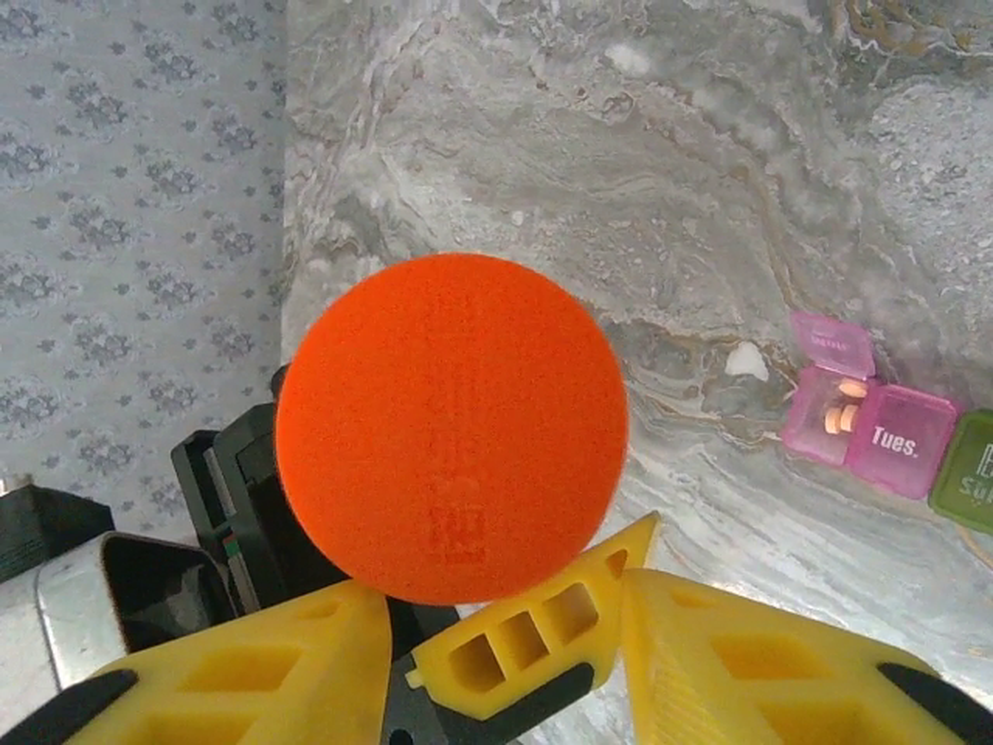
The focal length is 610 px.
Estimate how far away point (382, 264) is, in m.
0.519
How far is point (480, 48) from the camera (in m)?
0.418
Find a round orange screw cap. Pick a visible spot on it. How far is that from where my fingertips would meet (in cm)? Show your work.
Where the fingertips would meet: at (505, 602), depth ≈ 9.3 cm
Round orange screw cap: at (453, 407), depth ≈ 8.0 cm
Forward = object depth − fingertip depth = 8.0 − 9.3 = -1.3 cm
Right of the fingertips ≈ -0.7 cm
Down from the fingertips ≈ -3.1 cm
Distance = √(forward² + right² + down²) = √((-1.3)² + (-0.7)² + (-3.1)²) = 3.4 cm
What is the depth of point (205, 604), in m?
0.115
